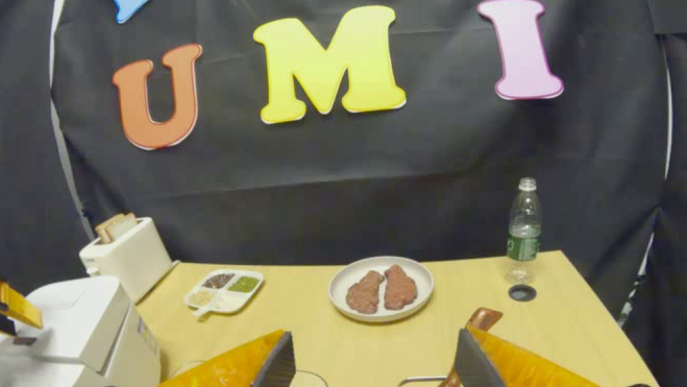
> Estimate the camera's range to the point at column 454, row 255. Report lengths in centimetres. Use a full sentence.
The point at column 454, row 255 appears at a camera distance of 79.7 centimetres.
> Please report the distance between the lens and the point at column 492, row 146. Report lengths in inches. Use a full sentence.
The distance from the camera to the point at column 492, row 146 is 28.3 inches.
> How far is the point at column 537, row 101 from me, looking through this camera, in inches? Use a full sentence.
In camera coordinates, the point at column 537, row 101 has a depth of 26.4 inches.
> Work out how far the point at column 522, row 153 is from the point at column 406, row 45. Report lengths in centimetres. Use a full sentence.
The point at column 522, row 153 and the point at column 406, row 45 sit about 40.1 centimetres from each other.
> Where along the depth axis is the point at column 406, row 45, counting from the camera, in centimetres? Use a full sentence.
The estimated depth of the point at column 406, row 45 from the camera is 70.8 centimetres.
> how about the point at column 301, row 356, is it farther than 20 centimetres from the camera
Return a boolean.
true
